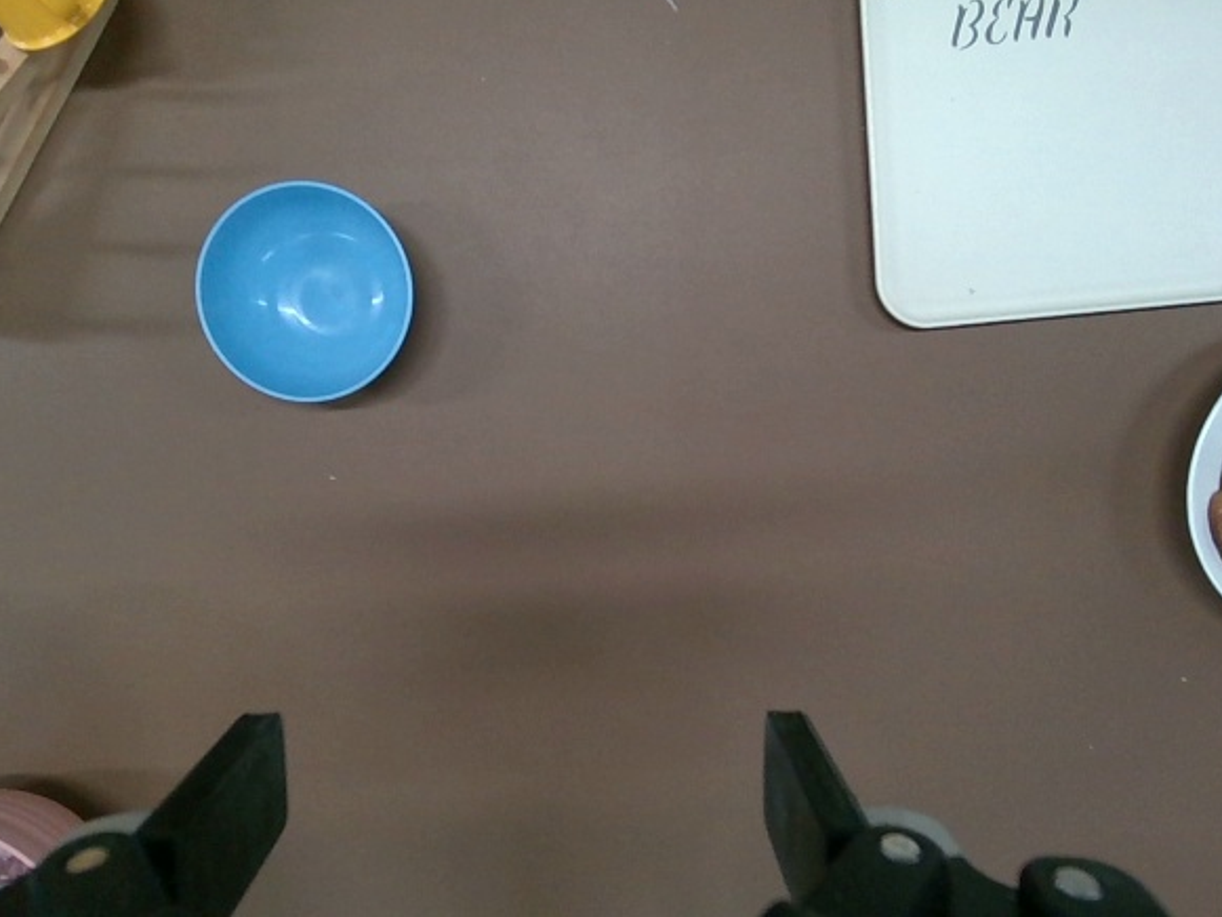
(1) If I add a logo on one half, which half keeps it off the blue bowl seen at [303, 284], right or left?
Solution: right
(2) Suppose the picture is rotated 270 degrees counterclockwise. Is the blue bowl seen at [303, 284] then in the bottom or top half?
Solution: top
